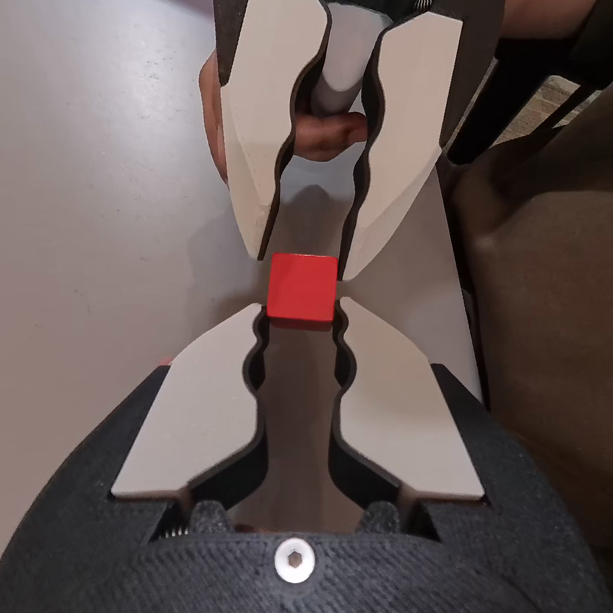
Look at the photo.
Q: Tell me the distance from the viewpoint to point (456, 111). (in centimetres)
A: 12.2
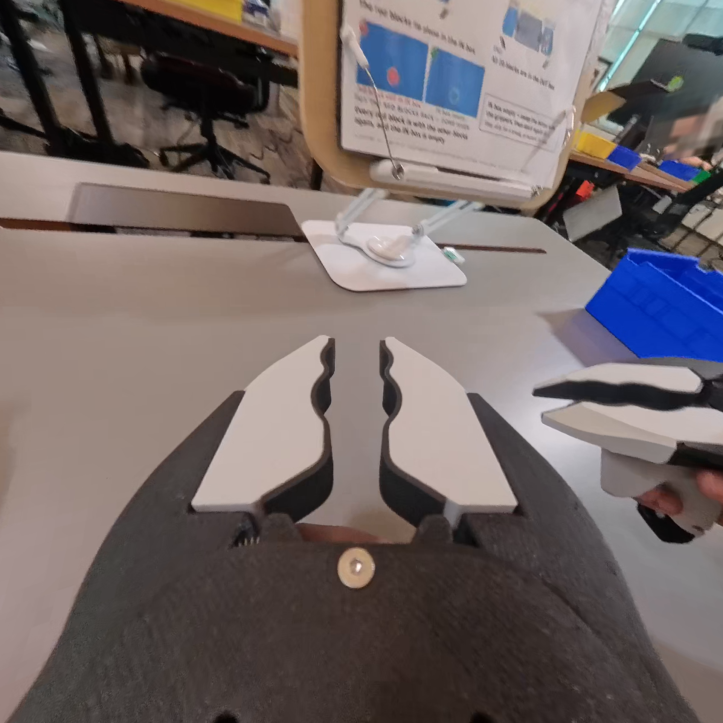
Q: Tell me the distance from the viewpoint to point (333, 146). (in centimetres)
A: 24.6
